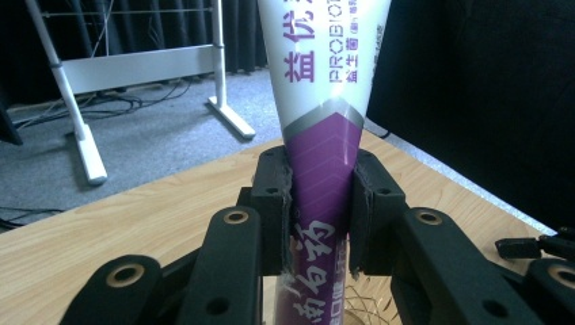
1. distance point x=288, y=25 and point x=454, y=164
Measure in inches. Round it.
approx. 54 inches
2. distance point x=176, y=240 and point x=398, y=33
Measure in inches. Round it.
approx. 51 inches
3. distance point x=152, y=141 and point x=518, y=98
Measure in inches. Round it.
approx. 61 inches
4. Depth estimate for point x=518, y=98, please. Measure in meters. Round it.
approx. 1.02 meters
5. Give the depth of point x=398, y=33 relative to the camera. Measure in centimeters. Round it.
approx. 128 centimeters
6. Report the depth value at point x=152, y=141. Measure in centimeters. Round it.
approx. 148 centimeters
